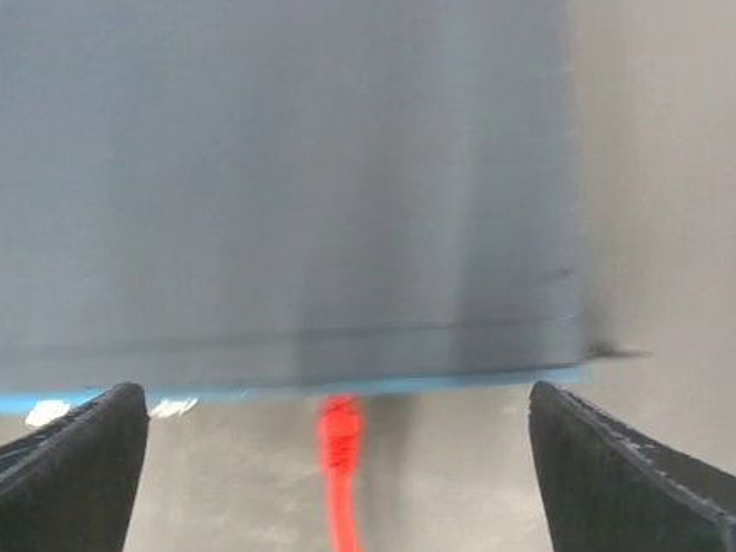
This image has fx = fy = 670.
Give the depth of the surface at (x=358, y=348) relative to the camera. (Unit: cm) Around 22.4 centimeters
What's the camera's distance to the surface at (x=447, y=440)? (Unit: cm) Around 26.1 centimeters
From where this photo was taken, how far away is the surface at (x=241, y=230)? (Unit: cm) Around 23.2 centimeters
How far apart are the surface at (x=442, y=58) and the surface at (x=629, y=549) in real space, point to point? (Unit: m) Around 0.173 meters
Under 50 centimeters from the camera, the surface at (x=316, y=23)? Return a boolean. True
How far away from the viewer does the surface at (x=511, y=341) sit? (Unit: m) Around 0.218 meters
